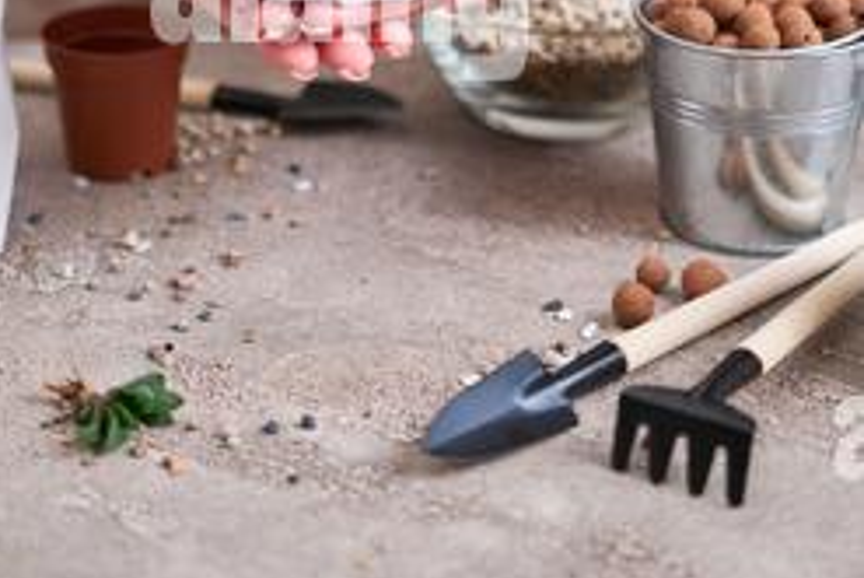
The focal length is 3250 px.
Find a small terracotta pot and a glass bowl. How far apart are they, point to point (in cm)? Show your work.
Small terracotta pot: at (113, 92), depth ≈ 127.2 cm
Glass bowl: at (547, 50), depth ≈ 128.9 cm
Offset across the image ≈ 17.2 cm
Depth offset = 128.9 − 127.2 = 1.7 cm
Distance = √(offset across the image² + depth offset²) = √(17.2² + 1.7²) = 17.3 cm
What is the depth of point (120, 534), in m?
1.049
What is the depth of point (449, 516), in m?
1.058
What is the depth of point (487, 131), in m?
1.332
